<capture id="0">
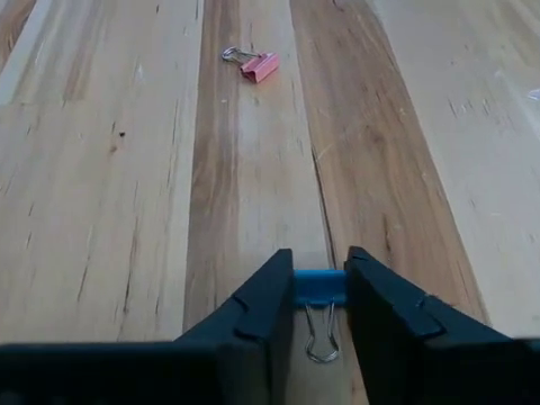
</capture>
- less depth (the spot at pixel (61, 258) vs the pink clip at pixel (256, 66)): The spot at pixel (61, 258).
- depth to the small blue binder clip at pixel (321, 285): 106 millimetres.
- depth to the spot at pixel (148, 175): 143 millimetres.
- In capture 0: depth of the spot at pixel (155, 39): 191 millimetres.
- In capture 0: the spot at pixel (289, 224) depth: 129 millimetres.
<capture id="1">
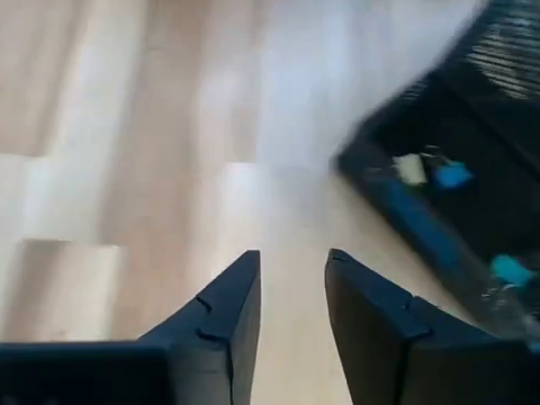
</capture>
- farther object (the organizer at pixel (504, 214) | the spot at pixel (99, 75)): The spot at pixel (99, 75).
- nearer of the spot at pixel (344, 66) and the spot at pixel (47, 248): The spot at pixel (47, 248).
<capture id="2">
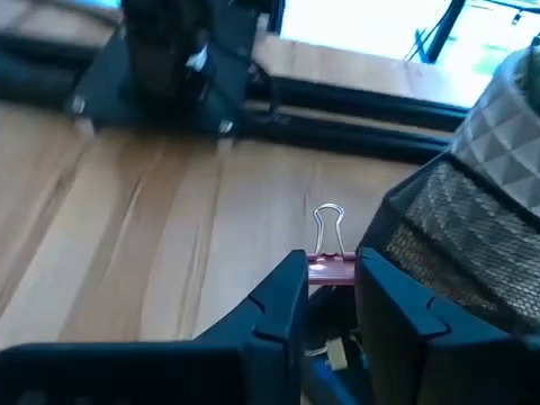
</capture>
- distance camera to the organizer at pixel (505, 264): 195 millimetres.
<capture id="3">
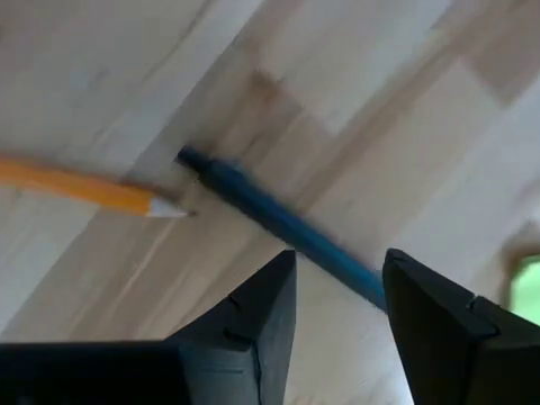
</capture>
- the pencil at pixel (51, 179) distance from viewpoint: 115 millimetres.
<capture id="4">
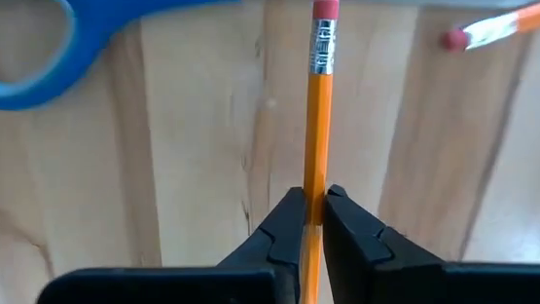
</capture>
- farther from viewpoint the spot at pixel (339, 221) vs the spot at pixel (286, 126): The spot at pixel (286, 126).
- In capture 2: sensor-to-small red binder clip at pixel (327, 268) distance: 101 millimetres.
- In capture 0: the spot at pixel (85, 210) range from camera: 135 millimetres.
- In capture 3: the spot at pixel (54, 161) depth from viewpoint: 114 millimetres.
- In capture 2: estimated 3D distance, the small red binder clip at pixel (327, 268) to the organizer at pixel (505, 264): 150 millimetres.
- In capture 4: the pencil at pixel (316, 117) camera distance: 95 millimetres.
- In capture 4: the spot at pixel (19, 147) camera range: 113 millimetres.
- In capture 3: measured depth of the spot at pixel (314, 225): 131 millimetres.
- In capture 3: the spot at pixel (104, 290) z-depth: 128 millimetres.
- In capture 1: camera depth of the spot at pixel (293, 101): 196 millimetres.
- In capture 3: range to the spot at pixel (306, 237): 130 millimetres.
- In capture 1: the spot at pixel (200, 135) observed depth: 185 millimetres.
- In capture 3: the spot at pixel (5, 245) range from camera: 120 millimetres.
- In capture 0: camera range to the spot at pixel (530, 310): 108 millimetres.
